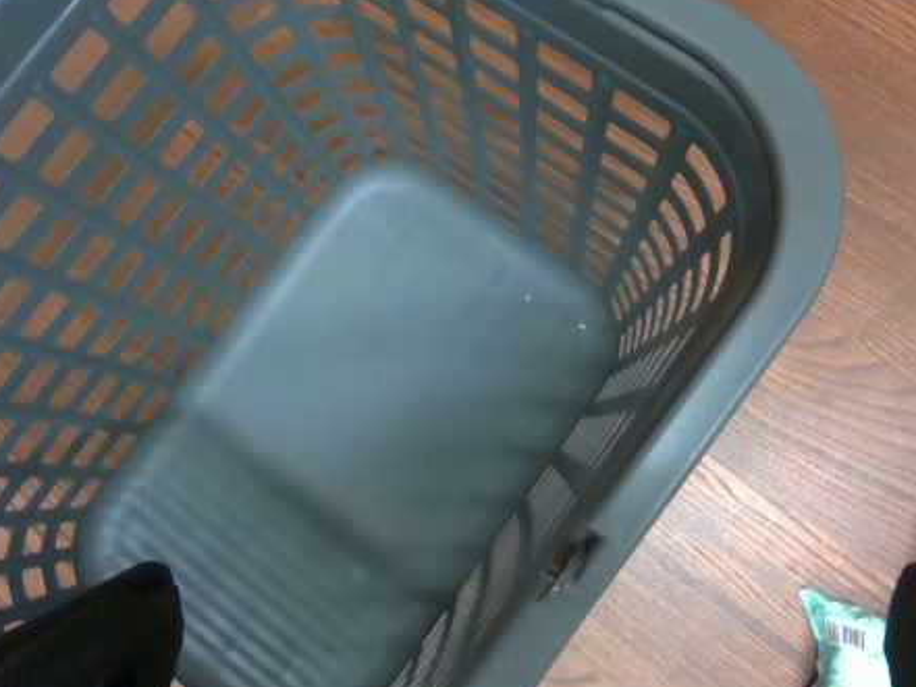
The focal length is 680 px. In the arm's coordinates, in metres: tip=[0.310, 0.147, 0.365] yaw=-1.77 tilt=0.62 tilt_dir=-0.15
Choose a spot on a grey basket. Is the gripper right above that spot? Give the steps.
Grey basket: pixel (489, 185)
Where the gripper would land: (540, 500)
Error right in the picture ≈ -0.033 m
Error up in the picture ≈ 0.197 m
Picture right, in the arm's axes = (cos(yaw), sin(yaw)) = (cos(-1.77), sin(-1.77)) = (-0.198, -0.980)
Picture up, in the arm's axes = (-sin(yaw), cos(yaw)) = (0.980, -0.198)
Move = error right × picture right + error up × picture up = -0.033 × (-0.198, -0.980) + 0.197 × (0.980, -0.198) = (0.200, -0.007) m
Goal = tip + move = (0.310, 0.147) + (0.200, -0.007) = (0.510, 0.140) m
Distance to move = √(0.200² + (-0.007)²) = 0.200 m
Lined up (within 0.02 m)? 0.200 ≥ 0.02, so no
